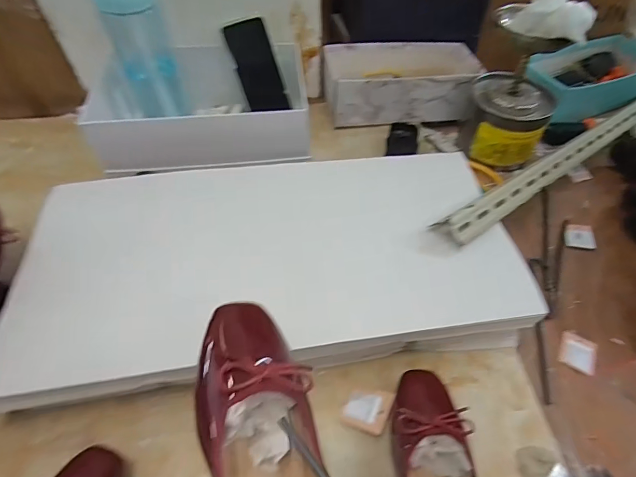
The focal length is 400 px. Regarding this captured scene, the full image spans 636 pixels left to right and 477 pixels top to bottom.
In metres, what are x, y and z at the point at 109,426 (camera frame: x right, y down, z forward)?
(-0.210, 0.192, 0.427)

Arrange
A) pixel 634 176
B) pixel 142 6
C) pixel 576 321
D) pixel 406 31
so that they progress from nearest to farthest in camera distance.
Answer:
pixel 576 321 < pixel 142 6 < pixel 634 176 < pixel 406 31

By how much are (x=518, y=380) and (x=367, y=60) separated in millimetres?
601

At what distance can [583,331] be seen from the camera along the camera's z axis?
0.498 metres

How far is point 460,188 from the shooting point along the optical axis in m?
0.519

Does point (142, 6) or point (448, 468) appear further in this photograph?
point (142, 6)

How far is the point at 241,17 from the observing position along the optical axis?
63.5 centimetres

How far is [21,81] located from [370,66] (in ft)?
2.032

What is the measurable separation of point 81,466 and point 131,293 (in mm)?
168

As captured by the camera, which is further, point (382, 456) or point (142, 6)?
point (142, 6)

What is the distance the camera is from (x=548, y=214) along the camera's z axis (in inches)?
24.39

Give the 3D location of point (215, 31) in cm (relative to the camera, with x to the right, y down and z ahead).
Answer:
(-15.8, -32.5, 64.2)

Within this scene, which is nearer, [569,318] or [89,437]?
[89,437]

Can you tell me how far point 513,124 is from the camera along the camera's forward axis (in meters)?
0.626

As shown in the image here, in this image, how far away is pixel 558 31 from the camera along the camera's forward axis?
500 mm

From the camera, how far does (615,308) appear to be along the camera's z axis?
1.697ft

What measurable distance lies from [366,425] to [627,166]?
0.639 metres

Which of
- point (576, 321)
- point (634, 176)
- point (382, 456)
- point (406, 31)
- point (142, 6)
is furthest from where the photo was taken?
point (406, 31)

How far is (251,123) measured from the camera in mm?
628

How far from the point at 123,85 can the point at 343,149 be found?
1.172 feet

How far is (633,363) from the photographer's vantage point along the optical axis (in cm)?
46.1

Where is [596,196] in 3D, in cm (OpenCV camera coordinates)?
(48.2, -7.3, 64.8)

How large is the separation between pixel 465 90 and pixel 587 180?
0.273 m
